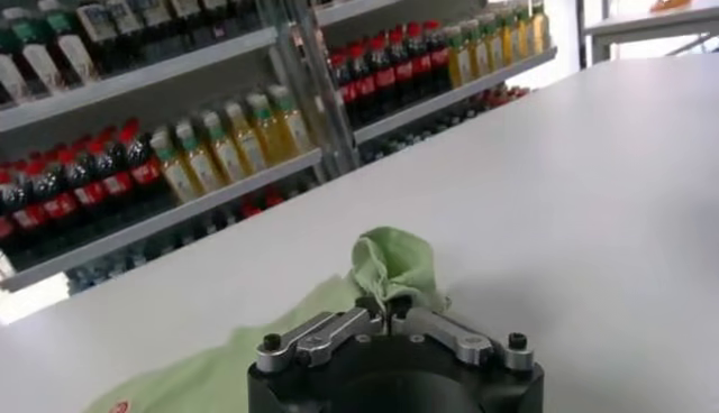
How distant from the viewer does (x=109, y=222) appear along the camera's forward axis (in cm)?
99.8

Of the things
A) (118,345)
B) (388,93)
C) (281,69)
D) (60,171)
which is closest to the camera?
(118,345)

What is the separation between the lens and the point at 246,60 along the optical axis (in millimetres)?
1310

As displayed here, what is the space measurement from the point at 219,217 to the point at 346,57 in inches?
27.16

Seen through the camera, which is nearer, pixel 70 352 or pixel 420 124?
pixel 70 352

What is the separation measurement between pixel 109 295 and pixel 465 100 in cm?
141.6

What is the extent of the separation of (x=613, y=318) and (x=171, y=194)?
107.6 cm

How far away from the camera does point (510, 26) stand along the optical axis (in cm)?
130.7

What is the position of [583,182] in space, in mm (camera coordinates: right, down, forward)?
(248, -33, 408)

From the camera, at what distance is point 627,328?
24.1cm

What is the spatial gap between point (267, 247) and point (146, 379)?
20.7cm

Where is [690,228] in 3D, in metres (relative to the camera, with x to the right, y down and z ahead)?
(0.270, 0.013, 0.300)

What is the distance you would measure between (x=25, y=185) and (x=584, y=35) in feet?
5.676

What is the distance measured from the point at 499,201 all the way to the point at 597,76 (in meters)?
0.494

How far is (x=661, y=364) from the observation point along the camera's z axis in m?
0.215

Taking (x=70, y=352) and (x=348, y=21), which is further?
(x=348, y=21)

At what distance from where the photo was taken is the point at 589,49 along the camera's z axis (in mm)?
1302

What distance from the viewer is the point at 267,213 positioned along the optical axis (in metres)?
0.588

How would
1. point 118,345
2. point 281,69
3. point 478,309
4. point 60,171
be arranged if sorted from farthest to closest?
1. point 281,69
2. point 60,171
3. point 118,345
4. point 478,309

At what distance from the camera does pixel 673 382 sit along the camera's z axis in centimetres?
20.5

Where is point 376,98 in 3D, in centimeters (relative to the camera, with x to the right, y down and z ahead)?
(5.6, -37.2, 120.7)

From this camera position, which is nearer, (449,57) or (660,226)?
(660,226)

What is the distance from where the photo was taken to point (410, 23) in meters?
1.360
